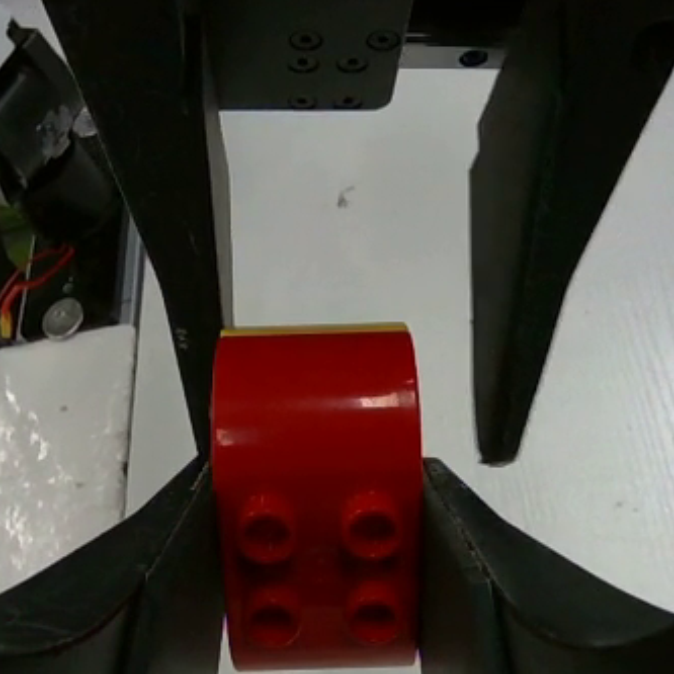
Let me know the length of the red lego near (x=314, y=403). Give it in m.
0.057

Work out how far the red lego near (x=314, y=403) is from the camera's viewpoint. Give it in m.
0.125

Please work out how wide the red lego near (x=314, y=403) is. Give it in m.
0.032

